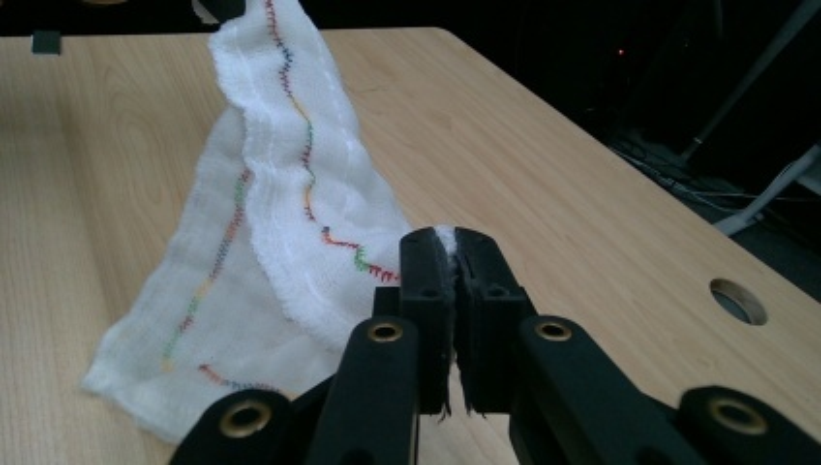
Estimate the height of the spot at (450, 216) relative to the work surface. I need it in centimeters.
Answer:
0.0
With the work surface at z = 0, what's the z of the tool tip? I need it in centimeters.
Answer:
15.2
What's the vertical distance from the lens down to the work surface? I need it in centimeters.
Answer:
23.3
